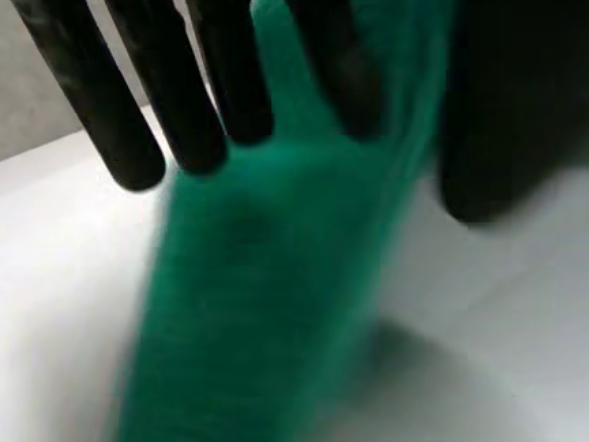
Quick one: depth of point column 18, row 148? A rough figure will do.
Around 57 cm.
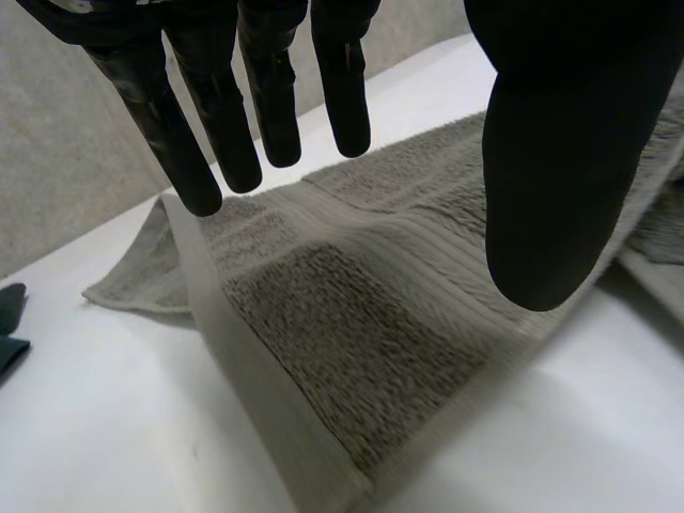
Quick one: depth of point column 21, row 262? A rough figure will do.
Around 53 cm.
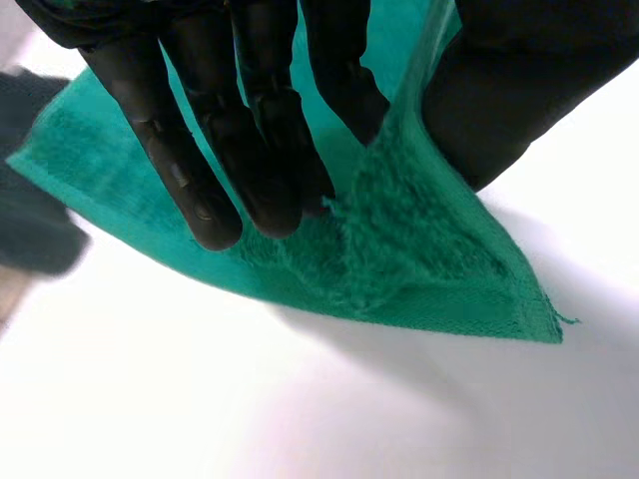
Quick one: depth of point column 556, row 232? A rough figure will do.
Around 27 cm.
